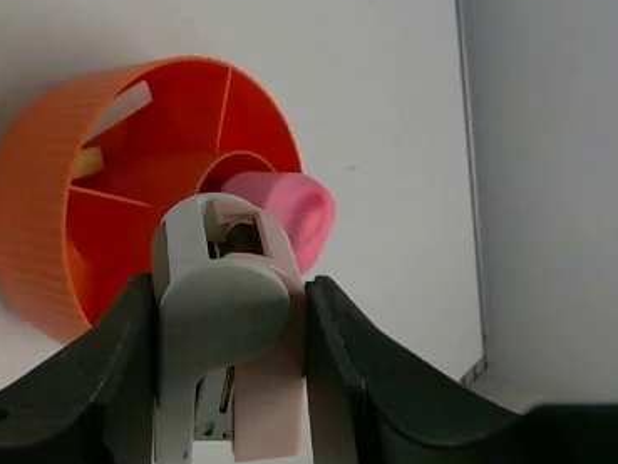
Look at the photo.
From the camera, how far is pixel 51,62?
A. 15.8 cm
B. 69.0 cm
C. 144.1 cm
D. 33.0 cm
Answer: D
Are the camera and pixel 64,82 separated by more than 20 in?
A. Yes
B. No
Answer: B
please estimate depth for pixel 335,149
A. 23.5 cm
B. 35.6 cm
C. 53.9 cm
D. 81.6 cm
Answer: C
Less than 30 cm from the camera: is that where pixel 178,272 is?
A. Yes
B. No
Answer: A
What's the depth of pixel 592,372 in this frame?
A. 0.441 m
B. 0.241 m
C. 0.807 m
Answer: C
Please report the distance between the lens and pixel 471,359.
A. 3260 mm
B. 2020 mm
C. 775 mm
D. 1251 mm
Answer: C
